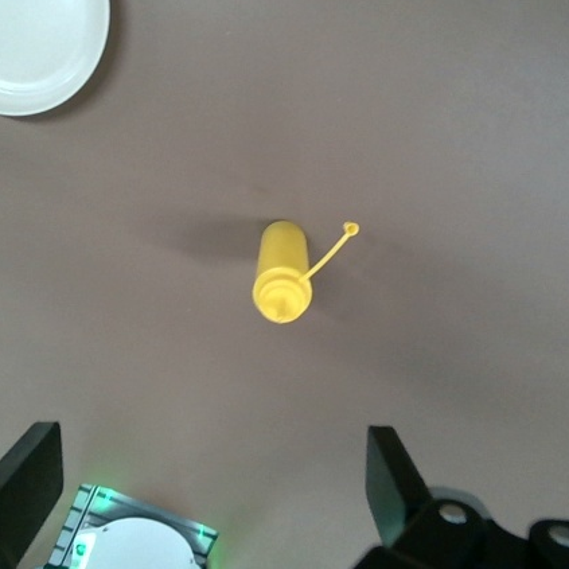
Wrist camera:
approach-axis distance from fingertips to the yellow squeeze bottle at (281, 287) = 238mm
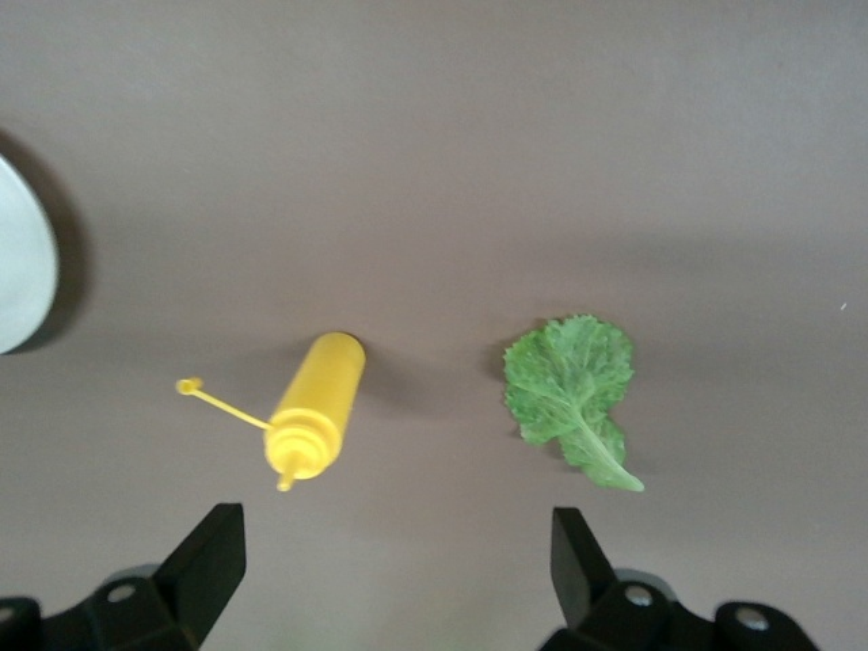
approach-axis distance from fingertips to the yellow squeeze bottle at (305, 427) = 151mm
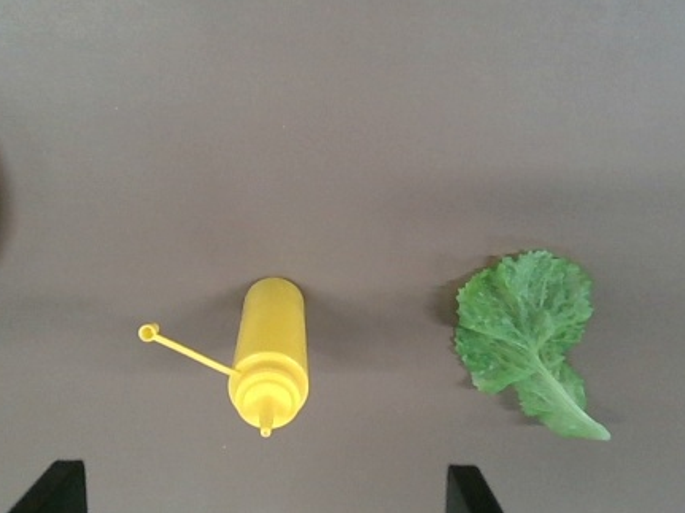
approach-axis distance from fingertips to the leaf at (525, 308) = 312mm
